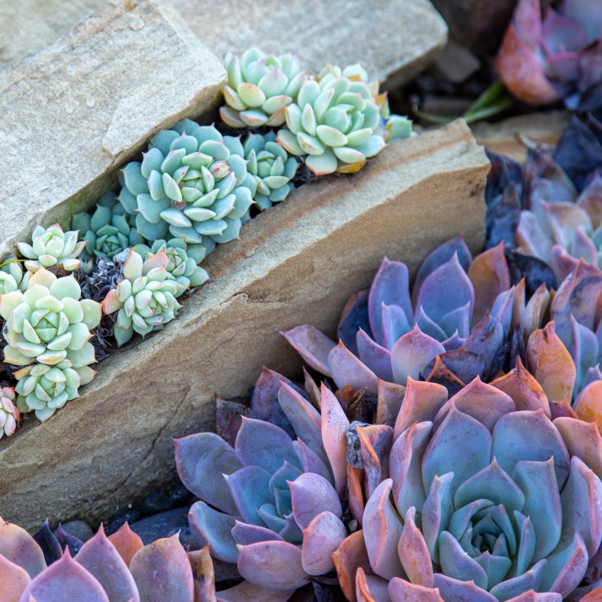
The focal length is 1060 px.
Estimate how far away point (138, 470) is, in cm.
61.3
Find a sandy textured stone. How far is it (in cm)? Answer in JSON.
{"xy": [523, 126], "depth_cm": 80.0}
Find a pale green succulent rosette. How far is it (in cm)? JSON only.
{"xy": [189, 186], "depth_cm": 58.1}
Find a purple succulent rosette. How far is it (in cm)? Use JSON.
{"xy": [272, 493], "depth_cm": 56.6}
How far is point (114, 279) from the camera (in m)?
0.57
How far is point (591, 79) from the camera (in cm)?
76.9
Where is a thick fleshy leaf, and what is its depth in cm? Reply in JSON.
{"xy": [334, 436], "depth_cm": 53.4}
